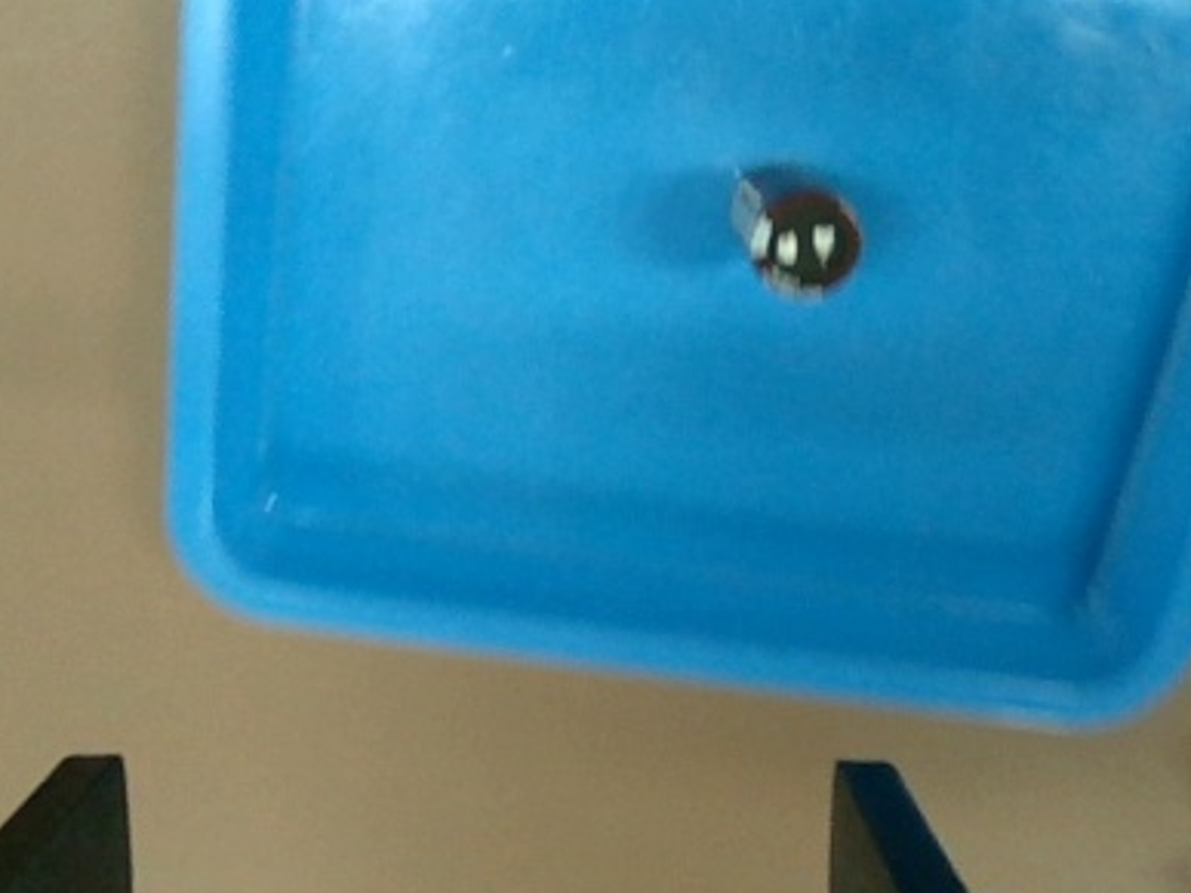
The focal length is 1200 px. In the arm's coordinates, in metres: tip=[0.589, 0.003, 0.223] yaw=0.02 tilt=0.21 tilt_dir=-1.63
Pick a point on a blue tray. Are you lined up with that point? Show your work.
Blue tray: at (484, 395)
Going straight down, the gripper lands at: (532, 359)
Error right in the image ≈ -0.015 m
Error up in the image ≈ -0.012 m
Image right, in the arm's axes = (cos(yaw), sin(yaw)) = (cos(0.02), sin(0.02)) = (1.000, 0.020)
Image up, in the arm's axes = (-sin(yaw), cos(yaw)) = (-0.020, 1.000)
Move = error right × image right + error up × image up = -0.015 × (1.000, 0.020) + (-0.012) × (-0.020, 1.000) = (-0.015, -0.012) m
Goal = tip + move = (0.589, 0.003) + (-0.015, -0.012) = (0.574, -0.009) m
Distance to move = √((-0.015)² + (-0.012)²) = 0.019 m
Lined up (within 0.02 m)? 0.019 < 0.02, so yes
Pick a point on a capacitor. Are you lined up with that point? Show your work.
Capacitor: at (804, 235)
Going straight down, the gripper lands at: (532, 359)
Error right in the image ≈ 0.076 m
Error up in the image ≈ 0.048 m
Image right, in the arm's axes = (cos(yaw), sin(yaw)) = (cos(0.02), sin(0.02)) = (1.000, 0.020)
Image up, in the arm's axes = (-sin(yaw), cos(yaw)) = (-0.020, 1.000)
Move = error right × image right + error up × image up = 0.076 × (1.000, 0.020) + 0.048 × (-0.020, 1.000) = (0.075, 0.050) m
Goal = tip + move = (0.589, 0.003) + (0.075, 0.050) = (0.664, 0.053) m
Distance to move = √(0.075² + 0.050²) = 0.090 m
Lined up (within 0.02 m)? 0.090 ≥ 0.02, so no
